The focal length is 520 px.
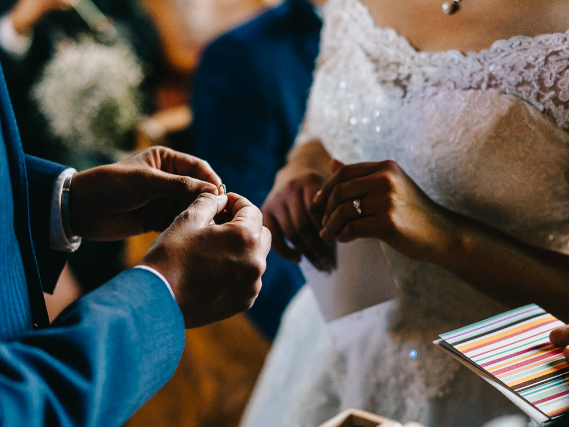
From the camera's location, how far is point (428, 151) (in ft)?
2.50

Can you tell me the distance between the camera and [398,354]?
80 cm

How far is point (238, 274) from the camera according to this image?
0.47m

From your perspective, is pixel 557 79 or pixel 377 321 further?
pixel 377 321

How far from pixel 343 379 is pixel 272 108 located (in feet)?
2.56

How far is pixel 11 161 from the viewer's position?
49 cm

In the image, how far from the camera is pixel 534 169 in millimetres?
708

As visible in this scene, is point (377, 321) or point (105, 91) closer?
point (377, 321)

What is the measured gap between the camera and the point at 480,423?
54 cm

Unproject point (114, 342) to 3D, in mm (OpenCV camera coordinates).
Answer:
(-136, 102, 409)

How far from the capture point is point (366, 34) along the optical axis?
2.75ft

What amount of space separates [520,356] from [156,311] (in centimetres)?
36

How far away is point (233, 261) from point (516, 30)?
491 mm

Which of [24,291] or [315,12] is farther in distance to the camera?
[315,12]

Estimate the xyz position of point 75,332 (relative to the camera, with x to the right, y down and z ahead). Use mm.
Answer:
(-159, 90, 389)

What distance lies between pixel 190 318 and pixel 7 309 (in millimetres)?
172

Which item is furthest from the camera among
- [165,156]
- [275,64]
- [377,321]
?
[275,64]

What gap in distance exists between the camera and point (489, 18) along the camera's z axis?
2.26 feet

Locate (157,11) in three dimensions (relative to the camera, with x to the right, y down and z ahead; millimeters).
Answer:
(-554, -879, 2251)

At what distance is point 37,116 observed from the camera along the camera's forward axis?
814 mm

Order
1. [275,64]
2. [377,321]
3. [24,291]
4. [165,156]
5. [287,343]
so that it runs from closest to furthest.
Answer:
[24,291], [165,156], [377,321], [287,343], [275,64]

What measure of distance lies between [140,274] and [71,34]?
1.10m

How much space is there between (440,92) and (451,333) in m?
0.34
